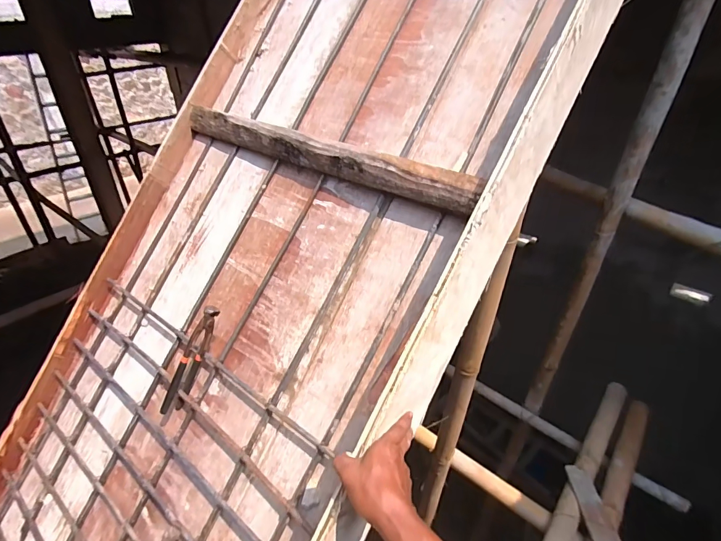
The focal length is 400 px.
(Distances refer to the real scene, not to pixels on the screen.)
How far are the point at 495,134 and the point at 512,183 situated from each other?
14.3 centimetres

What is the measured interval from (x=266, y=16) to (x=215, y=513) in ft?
3.861

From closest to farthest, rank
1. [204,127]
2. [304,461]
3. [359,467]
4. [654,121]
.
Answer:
[359,467], [304,461], [204,127], [654,121]

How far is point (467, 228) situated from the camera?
0.525m

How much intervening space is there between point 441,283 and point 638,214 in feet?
4.164

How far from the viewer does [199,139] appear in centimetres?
105.5

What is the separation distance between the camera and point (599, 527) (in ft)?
4.622

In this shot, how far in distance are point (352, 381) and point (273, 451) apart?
0.615 feet

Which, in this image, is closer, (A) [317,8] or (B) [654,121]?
(A) [317,8]

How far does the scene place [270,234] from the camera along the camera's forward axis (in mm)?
831

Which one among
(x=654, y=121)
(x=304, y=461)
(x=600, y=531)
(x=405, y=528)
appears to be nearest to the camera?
(x=405, y=528)

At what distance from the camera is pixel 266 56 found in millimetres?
1028

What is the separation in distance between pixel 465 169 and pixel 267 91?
0.591 metres

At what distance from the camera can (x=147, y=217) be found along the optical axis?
1.039m

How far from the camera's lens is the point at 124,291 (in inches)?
39.03

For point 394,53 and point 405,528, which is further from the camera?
point 394,53

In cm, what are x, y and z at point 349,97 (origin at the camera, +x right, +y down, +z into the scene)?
(-2.5, -37.1, 85.9)

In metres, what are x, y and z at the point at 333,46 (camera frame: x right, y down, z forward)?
(-0.063, -0.526, 0.939)

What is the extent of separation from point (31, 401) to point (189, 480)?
55.8cm

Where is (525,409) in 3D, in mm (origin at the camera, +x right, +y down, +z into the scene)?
(861, 726, 2083)

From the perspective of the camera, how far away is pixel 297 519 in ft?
1.988

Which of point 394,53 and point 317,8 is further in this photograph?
point 317,8

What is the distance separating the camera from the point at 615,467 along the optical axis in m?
1.599
